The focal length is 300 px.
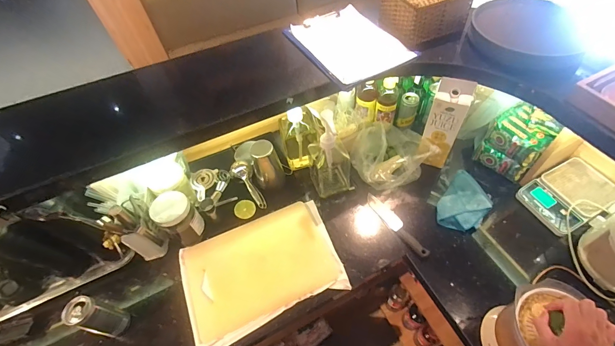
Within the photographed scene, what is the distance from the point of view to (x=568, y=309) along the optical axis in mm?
461

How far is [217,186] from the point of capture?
0.891 m

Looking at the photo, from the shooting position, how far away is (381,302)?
4.255 ft

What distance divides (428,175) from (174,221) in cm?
73.2

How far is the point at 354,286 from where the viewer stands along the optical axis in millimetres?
729

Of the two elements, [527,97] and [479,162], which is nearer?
[527,97]

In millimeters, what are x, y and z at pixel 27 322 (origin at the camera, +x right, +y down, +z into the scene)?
(-639, 343, 722)

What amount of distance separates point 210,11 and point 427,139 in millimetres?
1712

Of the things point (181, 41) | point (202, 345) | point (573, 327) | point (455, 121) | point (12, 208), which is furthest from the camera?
point (181, 41)

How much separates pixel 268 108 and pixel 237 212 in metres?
0.318

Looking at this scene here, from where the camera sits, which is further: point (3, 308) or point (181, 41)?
point (181, 41)

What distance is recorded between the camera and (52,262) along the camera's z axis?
0.750 metres

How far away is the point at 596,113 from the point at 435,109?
313 mm

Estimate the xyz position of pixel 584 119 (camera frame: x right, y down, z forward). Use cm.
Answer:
(54.3, -10.4, 55.3)

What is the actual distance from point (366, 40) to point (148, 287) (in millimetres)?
1041

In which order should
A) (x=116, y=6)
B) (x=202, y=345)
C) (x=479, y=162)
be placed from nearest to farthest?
(x=202, y=345) → (x=479, y=162) → (x=116, y=6)

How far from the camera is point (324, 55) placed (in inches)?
29.20

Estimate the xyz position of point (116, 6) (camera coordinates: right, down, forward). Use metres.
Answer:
(-1.020, -0.891, 1.669)

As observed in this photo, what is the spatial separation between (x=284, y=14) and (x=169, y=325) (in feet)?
6.439

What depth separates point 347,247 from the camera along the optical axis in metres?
0.782

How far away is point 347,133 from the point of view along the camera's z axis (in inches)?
35.96

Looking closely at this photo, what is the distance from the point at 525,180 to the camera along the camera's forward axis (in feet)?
2.597

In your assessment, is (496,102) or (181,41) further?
(181,41)
